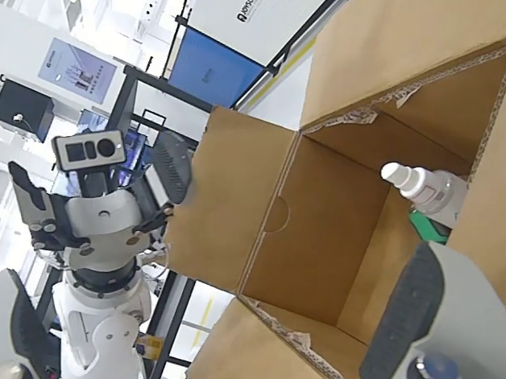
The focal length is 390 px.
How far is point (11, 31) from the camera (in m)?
3.29
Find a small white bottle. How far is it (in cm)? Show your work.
Pixel: (435, 193)
Edge pixels: (413, 205), (433, 171)
Apparent size = √((433 - 413)² + (205 - 171)²) = 39 px
True size ≈ 3.1 cm
Depth = focal length · true size / apparent size = 390 · 3.1 / 39 = 31.0 cm
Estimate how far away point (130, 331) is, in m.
0.42
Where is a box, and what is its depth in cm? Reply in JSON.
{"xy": [428, 72], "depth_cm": 27.9}
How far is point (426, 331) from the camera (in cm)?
7.8
